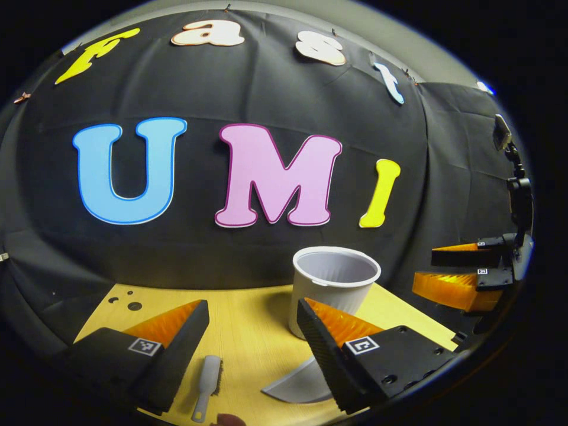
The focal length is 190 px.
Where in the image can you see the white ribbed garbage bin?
(334, 278)

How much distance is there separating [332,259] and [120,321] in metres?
0.647

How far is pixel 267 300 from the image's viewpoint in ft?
1.829

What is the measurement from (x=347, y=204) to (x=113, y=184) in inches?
25.65

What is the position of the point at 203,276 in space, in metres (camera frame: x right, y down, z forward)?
(-0.232, 0.215, 0.492)

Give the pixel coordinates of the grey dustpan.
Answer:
(296, 384)

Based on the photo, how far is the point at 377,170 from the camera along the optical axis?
0.568m

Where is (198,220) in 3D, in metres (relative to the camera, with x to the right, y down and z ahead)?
(-0.206, 0.020, 0.425)

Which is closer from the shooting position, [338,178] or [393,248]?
[338,178]

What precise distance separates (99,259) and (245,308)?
1.608ft

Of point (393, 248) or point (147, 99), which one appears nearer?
point (147, 99)

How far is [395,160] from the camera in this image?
57.7cm

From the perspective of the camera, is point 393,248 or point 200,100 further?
point 393,248

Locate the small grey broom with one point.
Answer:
[206,387]

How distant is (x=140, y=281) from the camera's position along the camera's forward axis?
437 mm

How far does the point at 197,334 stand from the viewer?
0.322 ft

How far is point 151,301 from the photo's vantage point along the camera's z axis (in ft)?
1.403

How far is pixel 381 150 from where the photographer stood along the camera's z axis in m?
0.546

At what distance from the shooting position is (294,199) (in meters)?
0.499

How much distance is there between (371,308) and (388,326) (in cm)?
11.7

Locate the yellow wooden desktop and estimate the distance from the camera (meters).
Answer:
(252, 348), 0.342 meters
